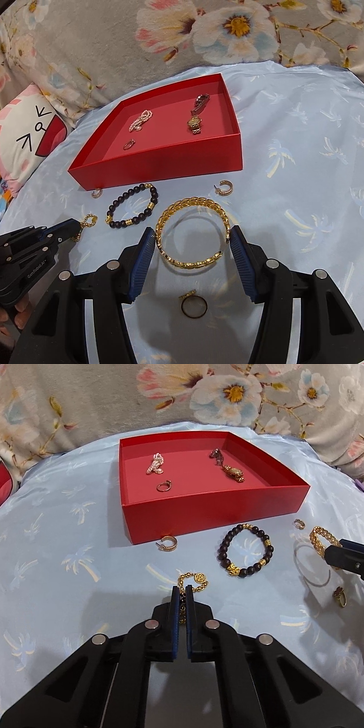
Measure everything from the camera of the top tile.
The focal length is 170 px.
- excess range of the surface at column 253, row 82 relative to the surface at column 309, row 127: 11 cm
- range the surface at column 199, row 189 to the surface at column 271, row 248: 10 cm
- the surface at column 146, row 166 depth: 20 cm
- deeper object, the surface at column 328, row 155 vs the surface at column 100, row 144: The surface at column 100, row 144
- front-most of the surface at column 271, row 248, the surface at column 199, row 189: The surface at column 271, row 248
- 3D dist the surface at column 253, row 82 to the surface at column 100, row 144: 33 cm
- the surface at column 328, row 155–the surface at column 309, row 127 distance: 6 cm
